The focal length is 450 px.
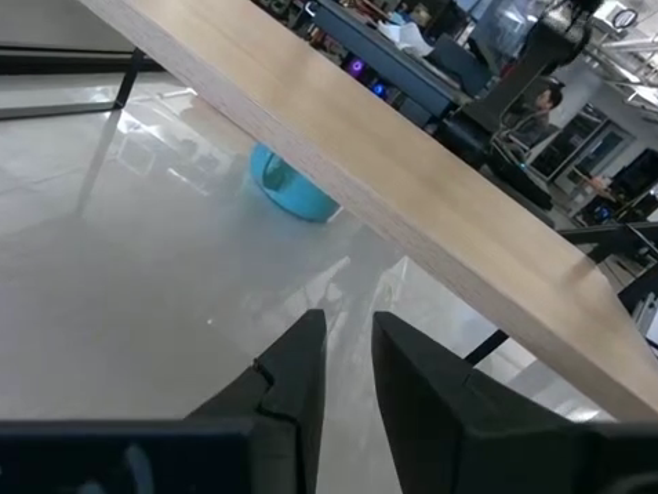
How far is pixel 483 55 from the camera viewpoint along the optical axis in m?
1.142

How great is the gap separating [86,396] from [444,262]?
0.190m

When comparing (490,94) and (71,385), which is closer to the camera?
(71,385)

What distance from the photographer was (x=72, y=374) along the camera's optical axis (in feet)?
0.744

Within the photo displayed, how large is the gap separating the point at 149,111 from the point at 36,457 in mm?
516

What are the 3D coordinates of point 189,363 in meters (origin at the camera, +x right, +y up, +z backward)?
(-0.087, -0.073, -0.273)

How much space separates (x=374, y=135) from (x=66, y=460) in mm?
229

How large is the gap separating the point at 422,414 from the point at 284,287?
12.57 inches

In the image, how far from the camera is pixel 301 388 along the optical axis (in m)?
0.067

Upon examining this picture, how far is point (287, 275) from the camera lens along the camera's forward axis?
0.403 meters

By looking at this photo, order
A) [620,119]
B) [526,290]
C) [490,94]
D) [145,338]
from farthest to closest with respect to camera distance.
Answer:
[620,119] → [490,94] → [145,338] → [526,290]

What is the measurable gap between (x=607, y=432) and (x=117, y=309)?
286mm

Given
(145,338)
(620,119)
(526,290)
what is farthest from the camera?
(620,119)

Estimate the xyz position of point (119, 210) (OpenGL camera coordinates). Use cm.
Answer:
(-16.6, 2.9, -34.6)

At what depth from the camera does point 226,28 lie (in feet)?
0.782

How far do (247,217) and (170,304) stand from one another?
0.513 ft

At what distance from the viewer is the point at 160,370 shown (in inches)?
10.18

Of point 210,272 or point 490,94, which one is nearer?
point 210,272

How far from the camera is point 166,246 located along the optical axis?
345mm

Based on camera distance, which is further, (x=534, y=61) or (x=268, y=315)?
(x=534, y=61)

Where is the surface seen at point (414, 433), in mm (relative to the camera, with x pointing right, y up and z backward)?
(14, -32, -75)

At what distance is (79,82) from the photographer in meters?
0.457

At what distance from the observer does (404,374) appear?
0.079 m
